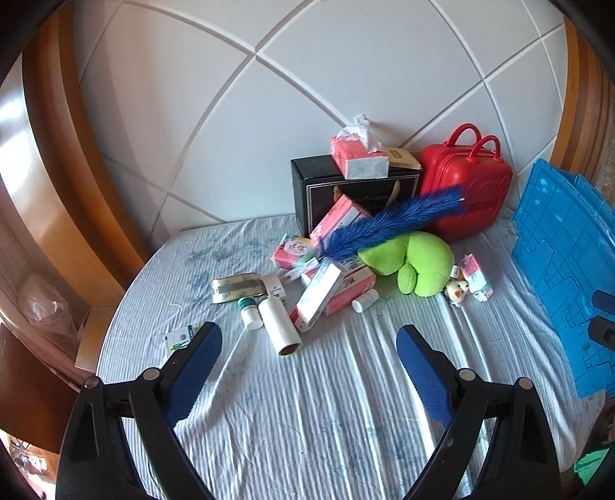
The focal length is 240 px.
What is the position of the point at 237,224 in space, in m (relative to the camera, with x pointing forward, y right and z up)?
(0.633, -0.193, 0.102)

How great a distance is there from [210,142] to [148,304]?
16.23 inches

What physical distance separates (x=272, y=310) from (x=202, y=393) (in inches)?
7.89

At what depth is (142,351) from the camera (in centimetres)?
38.3

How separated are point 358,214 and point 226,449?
1.581ft

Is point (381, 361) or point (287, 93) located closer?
point (381, 361)

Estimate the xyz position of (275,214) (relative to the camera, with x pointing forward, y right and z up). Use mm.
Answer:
(655, -90, 129)

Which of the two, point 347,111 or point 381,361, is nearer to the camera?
point 381,361

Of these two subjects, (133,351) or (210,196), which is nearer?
(133,351)

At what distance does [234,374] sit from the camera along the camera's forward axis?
36.0cm

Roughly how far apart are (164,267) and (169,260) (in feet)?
0.088

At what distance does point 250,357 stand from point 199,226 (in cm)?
44.2

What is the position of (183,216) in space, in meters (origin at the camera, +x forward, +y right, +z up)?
(0.619, -0.363, 0.129)

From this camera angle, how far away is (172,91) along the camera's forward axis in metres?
0.362

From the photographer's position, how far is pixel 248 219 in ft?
2.123

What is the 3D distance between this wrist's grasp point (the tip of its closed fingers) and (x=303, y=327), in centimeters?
28.2

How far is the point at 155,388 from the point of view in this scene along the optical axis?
6.5 cm

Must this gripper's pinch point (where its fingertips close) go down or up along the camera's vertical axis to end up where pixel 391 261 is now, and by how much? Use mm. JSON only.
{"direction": "up", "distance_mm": 33}

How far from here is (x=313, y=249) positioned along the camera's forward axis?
0.489 m

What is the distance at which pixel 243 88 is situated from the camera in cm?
39.6

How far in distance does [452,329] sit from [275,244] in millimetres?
443

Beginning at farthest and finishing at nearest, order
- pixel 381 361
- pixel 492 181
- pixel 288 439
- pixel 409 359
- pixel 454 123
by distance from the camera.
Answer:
pixel 454 123
pixel 492 181
pixel 381 361
pixel 288 439
pixel 409 359

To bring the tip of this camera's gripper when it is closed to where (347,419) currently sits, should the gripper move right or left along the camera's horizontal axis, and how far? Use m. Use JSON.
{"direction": "right", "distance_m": 0.063}

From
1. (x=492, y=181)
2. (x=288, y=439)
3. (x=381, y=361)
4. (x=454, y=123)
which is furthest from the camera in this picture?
(x=454, y=123)

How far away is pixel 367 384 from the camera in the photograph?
1.125 ft

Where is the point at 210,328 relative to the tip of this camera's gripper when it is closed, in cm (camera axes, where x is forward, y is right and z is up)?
(-2.6, -4.6, 0.2)

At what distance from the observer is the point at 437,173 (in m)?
0.424
